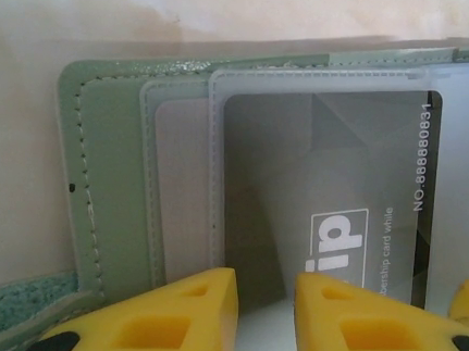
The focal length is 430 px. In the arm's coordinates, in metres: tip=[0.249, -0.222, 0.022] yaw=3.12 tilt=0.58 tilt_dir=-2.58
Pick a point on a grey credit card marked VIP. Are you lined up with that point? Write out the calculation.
Grey credit card marked VIP: pixel (337, 232)
Where the gripper would land: (257, 284)
Offset right in the image ≈ 0.022 m
Offset up in the image ≈ 0.009 m
Image right, in the arm's axes = (cos(yaw), sin(yaw)) = (cos(3.12), sin(3.12)) = (-1.000, 0.022)
Image up, in the arm's axes = (-sin(yaw), cos(yaw)) = (-0.022, -1.000)
Move = offset right * image right + offset up * image up = 0.022 * (-1.000, 0.022) + 0.009 * (-0.022, -1.000) = (-0.022, -0.009) m
New position = tip + move = (0.249, -0.222) + (-0.022, -0.009) = (0.227, -0.231) m
Length of the move = sqrt((-0.022)^2 + (-0.009)^2) = 0.024 m
Lined up (within 0.02 m)? 0.024 >= 0.02, so no
